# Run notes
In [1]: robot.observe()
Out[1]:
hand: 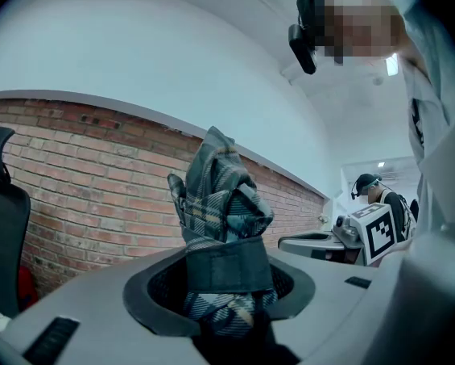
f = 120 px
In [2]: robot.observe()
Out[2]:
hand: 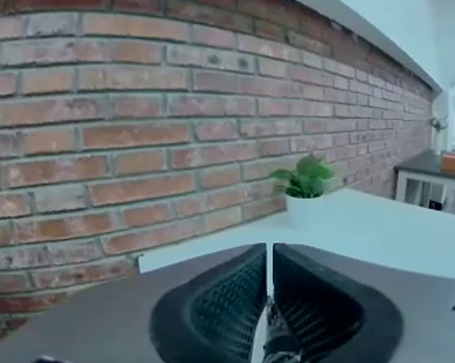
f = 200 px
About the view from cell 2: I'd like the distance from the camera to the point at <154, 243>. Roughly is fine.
Around 515 mm.
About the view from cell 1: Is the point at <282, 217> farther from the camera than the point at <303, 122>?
no
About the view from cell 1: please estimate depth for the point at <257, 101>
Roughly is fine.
Depth: 851 mm.
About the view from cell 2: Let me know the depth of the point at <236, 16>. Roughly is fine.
The camera is 455 mm from the point at <236, 16>.
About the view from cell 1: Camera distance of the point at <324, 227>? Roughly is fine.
Somewhere near 1574 mm.
